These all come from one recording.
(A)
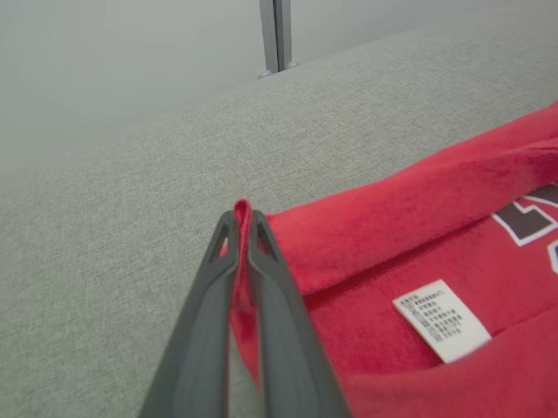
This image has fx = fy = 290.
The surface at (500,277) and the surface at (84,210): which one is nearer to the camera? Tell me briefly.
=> The surface at (500,277) is closest.
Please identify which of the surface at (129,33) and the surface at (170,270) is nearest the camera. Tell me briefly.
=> Should be the surface at (170,270).
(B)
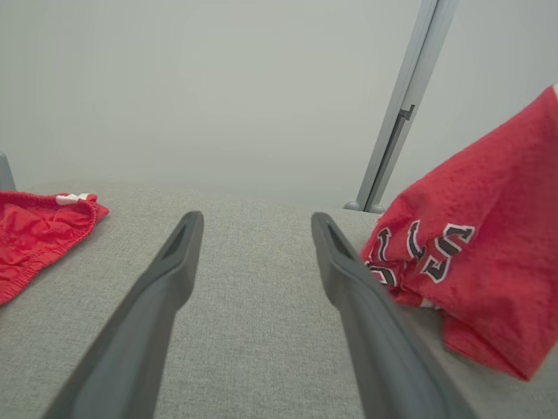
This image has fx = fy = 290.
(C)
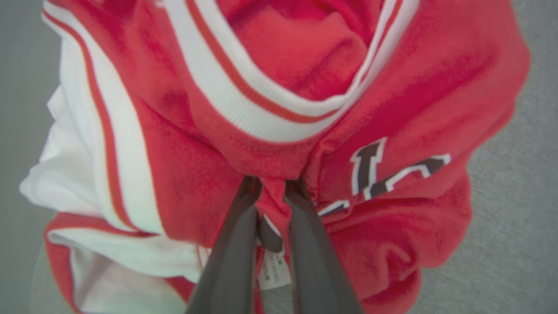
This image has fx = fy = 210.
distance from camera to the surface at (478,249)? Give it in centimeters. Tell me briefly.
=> Maybe 10.5 centimeters.
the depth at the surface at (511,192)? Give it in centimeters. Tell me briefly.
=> 10.6 centimeters or so.
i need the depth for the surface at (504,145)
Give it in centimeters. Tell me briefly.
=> 11.0 centimeters, roughly.
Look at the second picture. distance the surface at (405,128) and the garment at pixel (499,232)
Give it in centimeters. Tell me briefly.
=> Close to 52.7 centimeters.
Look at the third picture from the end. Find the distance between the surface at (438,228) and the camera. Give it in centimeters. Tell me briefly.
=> Roughly 14.3 centimeters from the viewpoint.
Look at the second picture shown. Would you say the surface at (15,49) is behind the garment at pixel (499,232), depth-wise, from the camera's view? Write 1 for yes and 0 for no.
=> 1
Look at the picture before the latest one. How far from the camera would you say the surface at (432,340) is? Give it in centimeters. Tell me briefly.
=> 24.7 centimeters from the camera.
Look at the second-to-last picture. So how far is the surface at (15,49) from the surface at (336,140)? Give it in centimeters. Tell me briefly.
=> I get 75.5 centimeters.
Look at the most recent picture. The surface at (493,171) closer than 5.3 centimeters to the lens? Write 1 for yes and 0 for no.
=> 0
